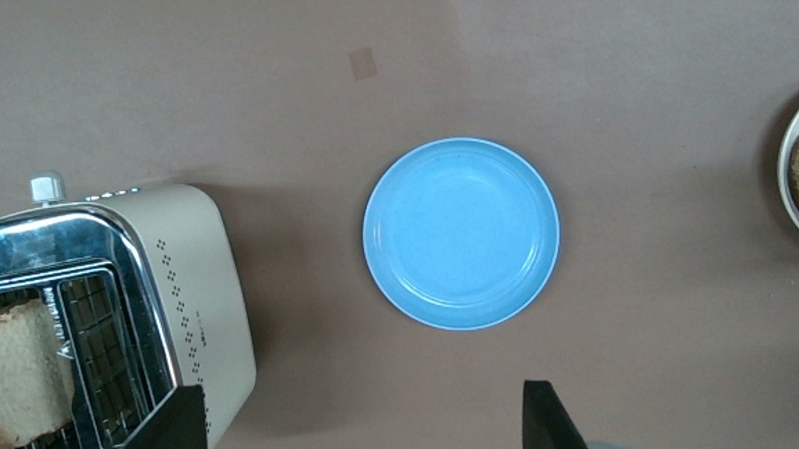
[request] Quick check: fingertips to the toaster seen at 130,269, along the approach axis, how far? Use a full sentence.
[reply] Along where the gripper points, the separation between its tips and the toaster seen at 130,269 is 22.9 centimetres.
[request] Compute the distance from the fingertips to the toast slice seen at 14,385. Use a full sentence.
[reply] Distance from the claw tips to the toast slice seen at 14,385 is estimated at 35.9 centimetres.
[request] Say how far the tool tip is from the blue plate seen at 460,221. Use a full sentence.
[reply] The straight-line distance between the gripper tips and the blue plate seen at 460,221 is 40.1 centimetres.
